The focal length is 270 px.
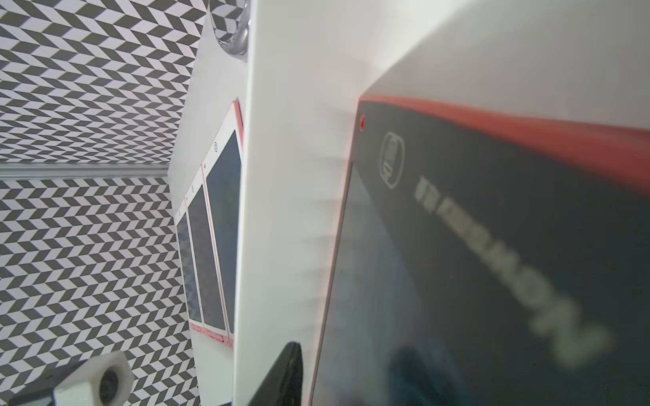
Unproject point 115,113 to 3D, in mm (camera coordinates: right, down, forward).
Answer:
(-465, -184, 582)

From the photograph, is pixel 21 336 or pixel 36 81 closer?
pixel 36 81

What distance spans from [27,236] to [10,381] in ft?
0.984

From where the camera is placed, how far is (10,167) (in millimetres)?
643

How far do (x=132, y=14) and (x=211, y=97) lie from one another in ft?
0.557

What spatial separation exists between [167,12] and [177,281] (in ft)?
2.171

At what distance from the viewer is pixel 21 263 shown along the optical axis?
63.1cm

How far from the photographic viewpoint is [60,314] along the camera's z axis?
2.146 ft

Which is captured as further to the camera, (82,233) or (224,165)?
(82,233)

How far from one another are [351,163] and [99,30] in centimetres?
51.2

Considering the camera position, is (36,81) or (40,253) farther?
(40,253)

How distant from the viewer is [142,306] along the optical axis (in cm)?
74.5

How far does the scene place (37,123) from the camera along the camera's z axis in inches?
21.58

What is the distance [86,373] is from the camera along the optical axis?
0.173 m

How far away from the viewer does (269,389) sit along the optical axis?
72 mm

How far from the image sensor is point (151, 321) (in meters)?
0.750

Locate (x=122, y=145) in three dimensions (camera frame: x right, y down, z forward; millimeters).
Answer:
(-540, -143, 700)
